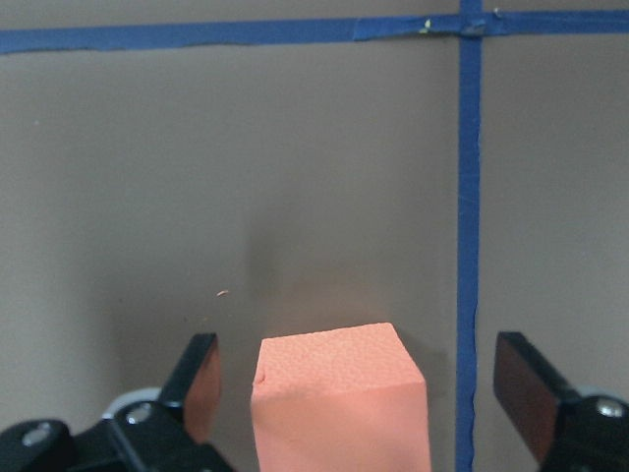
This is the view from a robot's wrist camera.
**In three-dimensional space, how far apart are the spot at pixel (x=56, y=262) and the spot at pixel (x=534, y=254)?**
~21.3 cm

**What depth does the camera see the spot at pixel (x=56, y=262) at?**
~19.9 cm

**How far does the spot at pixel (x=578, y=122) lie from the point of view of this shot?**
~20.3 cm

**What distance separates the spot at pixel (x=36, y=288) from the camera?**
~20.0 cm

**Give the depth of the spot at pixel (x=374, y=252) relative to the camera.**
~20.6 cm

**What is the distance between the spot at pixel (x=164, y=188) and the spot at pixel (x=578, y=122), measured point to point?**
~18.3 cm

